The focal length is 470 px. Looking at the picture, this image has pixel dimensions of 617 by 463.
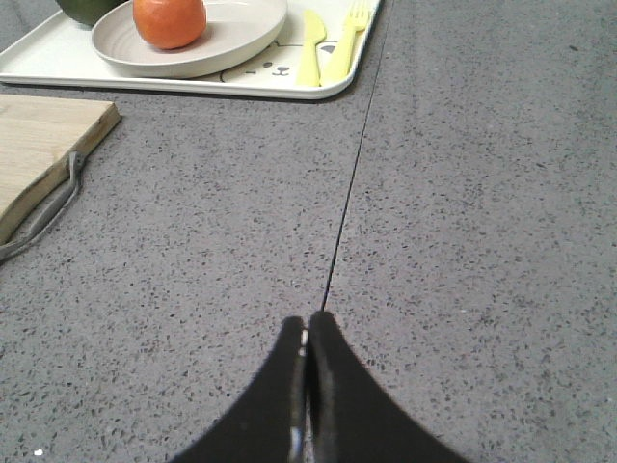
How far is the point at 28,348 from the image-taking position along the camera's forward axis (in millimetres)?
260

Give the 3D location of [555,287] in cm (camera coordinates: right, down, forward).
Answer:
(13.5, 3.6, 25.8)

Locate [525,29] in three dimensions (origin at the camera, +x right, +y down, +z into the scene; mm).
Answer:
(215, -187, 469)

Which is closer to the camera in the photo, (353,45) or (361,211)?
(361,211)

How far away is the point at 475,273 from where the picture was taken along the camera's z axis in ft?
0.884

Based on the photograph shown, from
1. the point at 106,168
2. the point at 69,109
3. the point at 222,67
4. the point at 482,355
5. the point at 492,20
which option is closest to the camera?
the point at 482,355

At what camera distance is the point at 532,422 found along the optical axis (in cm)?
21.0

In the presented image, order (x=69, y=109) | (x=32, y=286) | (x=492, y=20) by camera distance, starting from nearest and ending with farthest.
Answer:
(x=32, y=286) < (x=69, y=109) < (x=492, y=20)

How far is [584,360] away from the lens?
228 millimetres

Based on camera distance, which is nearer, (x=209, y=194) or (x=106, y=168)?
(x=209, y=194)

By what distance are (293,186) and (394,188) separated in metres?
0.070

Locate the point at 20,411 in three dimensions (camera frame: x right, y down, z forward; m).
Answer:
(-0.140, 0.094, 0.235)

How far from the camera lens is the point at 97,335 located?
26.2 cm

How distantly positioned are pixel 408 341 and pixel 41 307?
8.25 inches

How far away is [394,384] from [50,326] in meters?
0.191

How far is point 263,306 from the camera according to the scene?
0.265 m

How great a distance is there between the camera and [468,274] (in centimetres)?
26.9

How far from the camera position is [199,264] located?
0.291 m

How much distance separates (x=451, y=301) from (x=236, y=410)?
0.204 m

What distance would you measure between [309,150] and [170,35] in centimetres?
21.2

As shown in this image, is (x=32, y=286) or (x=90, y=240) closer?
(x=32, y=286)

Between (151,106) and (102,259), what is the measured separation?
0.591ft

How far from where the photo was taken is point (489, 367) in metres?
0.230
